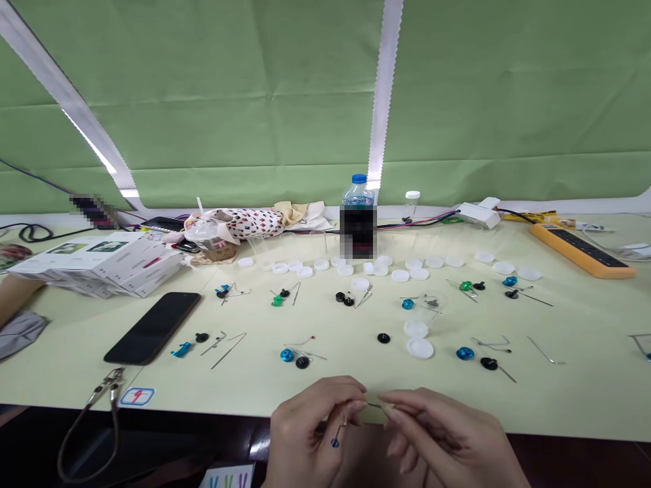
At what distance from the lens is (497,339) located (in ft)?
1.101

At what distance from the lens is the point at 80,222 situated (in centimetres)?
63.1

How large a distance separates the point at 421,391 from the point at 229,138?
723 millimetres

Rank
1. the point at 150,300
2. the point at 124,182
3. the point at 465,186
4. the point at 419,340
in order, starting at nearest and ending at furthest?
the point at 419,340, the point at 150,300, the point at 465,186, the point at 124,182

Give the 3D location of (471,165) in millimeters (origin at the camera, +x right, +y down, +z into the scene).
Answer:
(362, -259, 541)

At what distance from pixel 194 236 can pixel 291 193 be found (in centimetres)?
30.2

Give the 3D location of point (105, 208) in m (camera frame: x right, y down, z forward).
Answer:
(-0.771, -0.164, 0.749)

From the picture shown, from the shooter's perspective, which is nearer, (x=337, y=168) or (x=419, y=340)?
(x=419, y=340)

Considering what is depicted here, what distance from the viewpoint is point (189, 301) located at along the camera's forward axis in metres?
0.423

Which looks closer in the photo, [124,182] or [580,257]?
[580,257]

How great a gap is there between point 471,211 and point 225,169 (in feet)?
2.293

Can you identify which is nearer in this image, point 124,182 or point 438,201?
point 438,201

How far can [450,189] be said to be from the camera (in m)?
0.591

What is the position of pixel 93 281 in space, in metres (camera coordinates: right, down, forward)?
(-0.472, 0.101, 0.434)

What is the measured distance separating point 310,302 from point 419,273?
0.799ft

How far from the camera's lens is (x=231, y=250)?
54.7 cm

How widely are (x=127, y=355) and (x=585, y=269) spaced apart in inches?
34.76

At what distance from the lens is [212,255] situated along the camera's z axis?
52.5 centimetres

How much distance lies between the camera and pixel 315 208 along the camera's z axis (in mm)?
659

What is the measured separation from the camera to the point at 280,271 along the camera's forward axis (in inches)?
19.48

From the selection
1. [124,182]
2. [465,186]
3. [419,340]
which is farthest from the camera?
[124,182]

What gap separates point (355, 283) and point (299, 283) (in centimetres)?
11.9

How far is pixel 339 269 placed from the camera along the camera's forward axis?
19.13 inches
